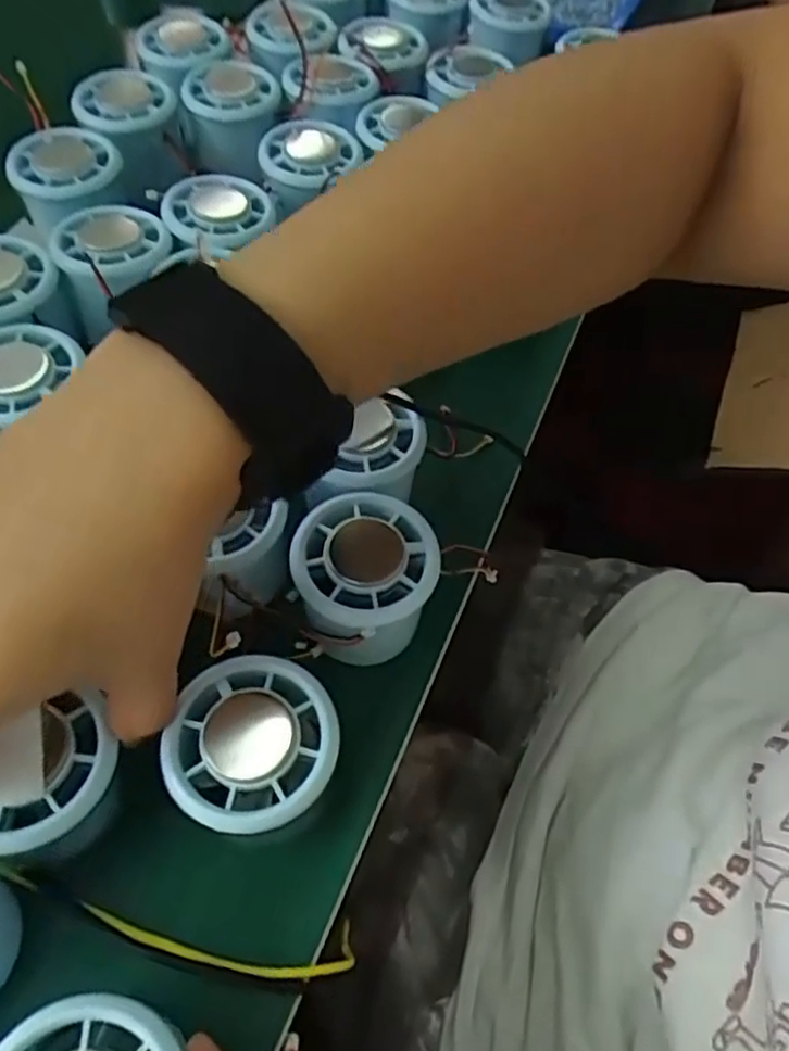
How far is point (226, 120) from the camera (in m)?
0.43
